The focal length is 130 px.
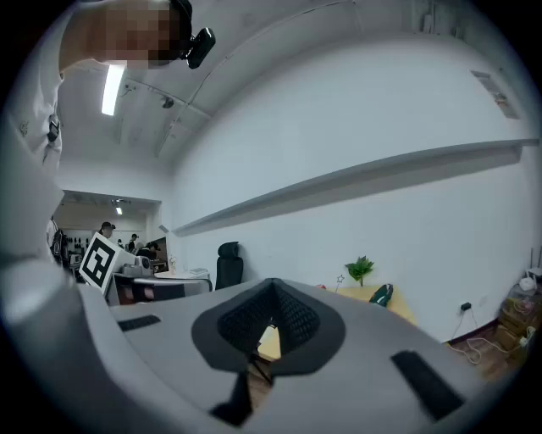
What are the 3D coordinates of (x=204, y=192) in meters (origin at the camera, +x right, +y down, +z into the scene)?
(-0.891, -0.300, 1.538)

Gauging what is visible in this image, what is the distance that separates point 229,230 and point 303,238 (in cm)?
89.8

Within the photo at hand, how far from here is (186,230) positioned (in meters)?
2.179

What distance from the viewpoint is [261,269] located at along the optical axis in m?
1.162

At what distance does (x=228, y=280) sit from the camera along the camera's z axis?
1154mm

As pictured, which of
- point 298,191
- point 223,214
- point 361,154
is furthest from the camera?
point 223,214

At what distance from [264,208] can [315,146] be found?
67.2 centimetres

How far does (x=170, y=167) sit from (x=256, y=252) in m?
3.237

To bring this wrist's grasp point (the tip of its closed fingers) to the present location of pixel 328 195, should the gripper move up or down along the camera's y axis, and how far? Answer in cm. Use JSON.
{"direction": "up", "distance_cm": 20.1}

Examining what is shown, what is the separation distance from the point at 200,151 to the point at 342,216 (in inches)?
85.67

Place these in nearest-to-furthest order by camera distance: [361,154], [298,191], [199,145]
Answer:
[361,154] → [298,191] → [199,145]

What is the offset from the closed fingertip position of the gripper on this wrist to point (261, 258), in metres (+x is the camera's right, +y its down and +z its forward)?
(-0.102, 0.345, 1.060)

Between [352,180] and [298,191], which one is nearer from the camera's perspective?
[352,180]

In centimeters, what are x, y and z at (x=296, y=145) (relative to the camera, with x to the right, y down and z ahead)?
(17.4, -51.4, 85.5)

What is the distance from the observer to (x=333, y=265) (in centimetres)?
82.0

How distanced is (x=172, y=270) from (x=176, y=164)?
96.08 inches

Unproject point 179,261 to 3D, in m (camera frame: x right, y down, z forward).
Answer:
(-2.068, 1.008, 2.366)

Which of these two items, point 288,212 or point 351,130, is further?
point 288,212

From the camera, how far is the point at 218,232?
1571 mm

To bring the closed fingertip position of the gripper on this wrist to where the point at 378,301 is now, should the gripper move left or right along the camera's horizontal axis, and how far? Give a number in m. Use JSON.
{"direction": "right", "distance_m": 0.510}

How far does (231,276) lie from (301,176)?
107.8 centimetres

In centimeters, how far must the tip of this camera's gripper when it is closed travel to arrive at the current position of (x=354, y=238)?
85.9

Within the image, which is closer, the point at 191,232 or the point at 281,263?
the point at 281,263

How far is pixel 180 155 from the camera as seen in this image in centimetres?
242.3

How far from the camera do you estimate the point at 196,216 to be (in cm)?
163.5

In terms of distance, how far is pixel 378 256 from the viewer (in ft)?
2.182

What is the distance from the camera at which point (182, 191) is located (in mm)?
2048
